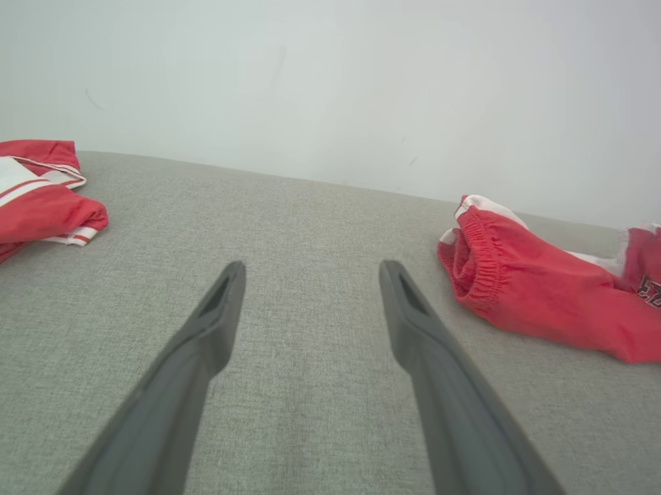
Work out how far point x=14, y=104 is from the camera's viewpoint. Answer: It's roughly 56.2 centimeters from the lens.
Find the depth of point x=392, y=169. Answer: Point x=392, y=169 sits about 66.8 centimeters away.
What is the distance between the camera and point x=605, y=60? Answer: Looks like 58.6 centimeters.
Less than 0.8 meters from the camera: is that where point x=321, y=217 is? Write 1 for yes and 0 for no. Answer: 1
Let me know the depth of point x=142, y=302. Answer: Close to 22.6 centimeters.
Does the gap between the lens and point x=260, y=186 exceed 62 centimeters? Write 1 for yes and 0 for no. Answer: 0
